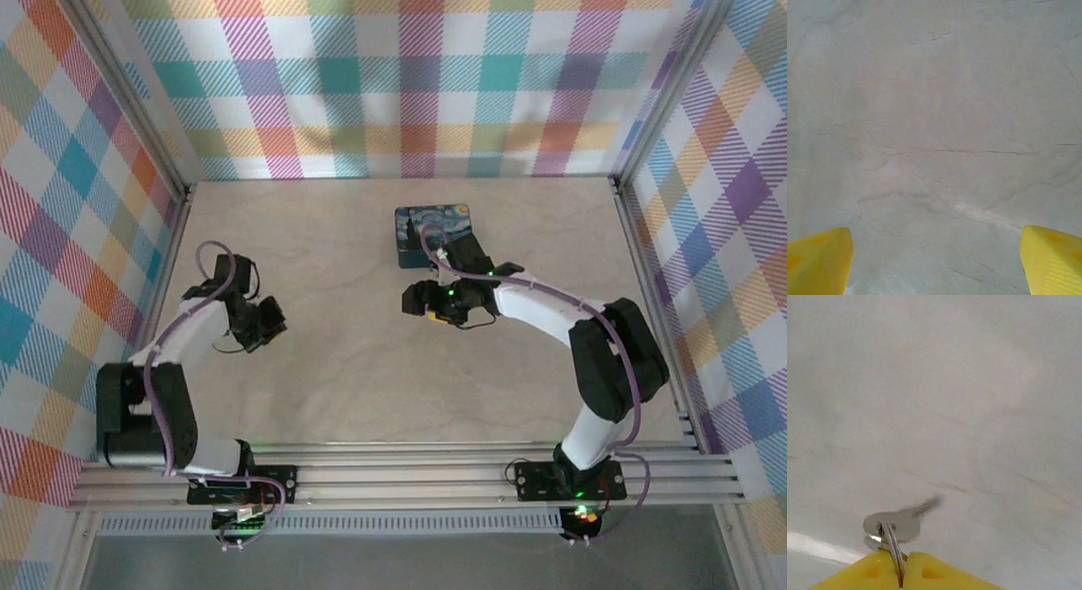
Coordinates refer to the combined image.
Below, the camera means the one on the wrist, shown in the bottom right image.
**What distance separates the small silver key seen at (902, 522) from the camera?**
The depth is 15.8cm.

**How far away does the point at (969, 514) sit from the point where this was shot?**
The depth is 17.4cm.

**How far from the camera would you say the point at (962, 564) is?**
That's 18.3cm.

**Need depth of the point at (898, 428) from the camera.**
The depth is 14.4cm.

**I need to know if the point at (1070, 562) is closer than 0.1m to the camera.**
no

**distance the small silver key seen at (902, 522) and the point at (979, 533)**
roughly 4.2cm

